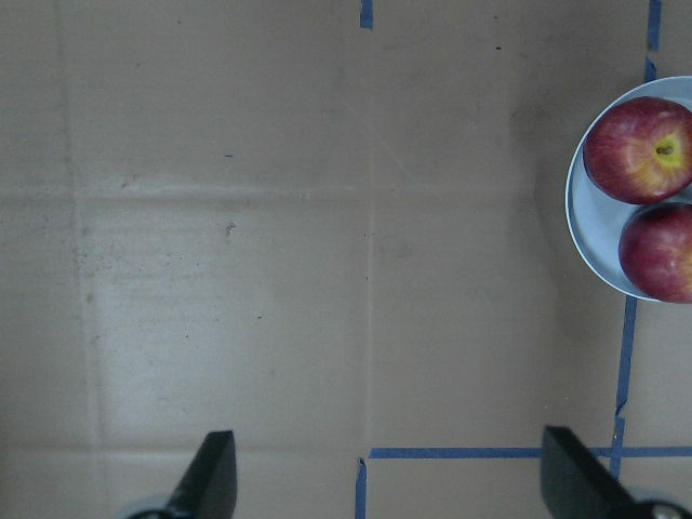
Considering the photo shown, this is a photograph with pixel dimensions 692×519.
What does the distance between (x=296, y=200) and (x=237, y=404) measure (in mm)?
193

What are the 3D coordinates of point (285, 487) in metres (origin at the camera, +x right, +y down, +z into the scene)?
(-0.058, 0.212, 0.470)

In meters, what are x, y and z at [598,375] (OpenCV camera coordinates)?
(0.228, 0.104, 0.455)

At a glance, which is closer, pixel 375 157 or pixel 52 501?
pixel 375 157

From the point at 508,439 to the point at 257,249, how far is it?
0.947 feet

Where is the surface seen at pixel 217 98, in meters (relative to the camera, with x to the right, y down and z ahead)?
(-0.107, -0.134, 0.416)

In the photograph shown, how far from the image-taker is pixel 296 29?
407mm

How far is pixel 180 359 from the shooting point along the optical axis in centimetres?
45.0

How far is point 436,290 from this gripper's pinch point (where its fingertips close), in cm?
29.1

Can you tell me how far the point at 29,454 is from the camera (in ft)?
1.513

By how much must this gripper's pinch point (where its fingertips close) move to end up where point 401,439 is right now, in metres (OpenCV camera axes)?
(0.038, 0.107, 0.304)

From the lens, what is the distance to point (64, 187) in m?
0.425

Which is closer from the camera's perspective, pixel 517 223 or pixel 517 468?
pixel 517 223

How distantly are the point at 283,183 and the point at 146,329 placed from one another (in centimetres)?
17.8

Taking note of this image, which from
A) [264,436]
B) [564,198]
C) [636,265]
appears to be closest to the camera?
[636,265]

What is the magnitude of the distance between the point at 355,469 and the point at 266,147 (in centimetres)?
30.3

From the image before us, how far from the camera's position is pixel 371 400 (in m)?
0.458

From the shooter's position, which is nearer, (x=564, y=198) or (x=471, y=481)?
(x=564, y=198)

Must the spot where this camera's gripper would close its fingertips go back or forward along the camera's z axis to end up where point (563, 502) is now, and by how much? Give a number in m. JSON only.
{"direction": "back", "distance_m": 0.031}

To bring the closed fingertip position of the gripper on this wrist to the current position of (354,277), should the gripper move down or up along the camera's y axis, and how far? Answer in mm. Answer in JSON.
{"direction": "up", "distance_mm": 44}

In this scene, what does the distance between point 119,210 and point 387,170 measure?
0.231 m

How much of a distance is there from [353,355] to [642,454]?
11.38 inches

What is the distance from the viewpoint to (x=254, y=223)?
17.00 inches

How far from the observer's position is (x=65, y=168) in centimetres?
42.3

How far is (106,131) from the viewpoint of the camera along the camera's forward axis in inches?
16.49

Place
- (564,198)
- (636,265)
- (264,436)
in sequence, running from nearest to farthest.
1. (636,265)
2. (564,198)
3. (264,436)

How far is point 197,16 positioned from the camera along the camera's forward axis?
0.405m
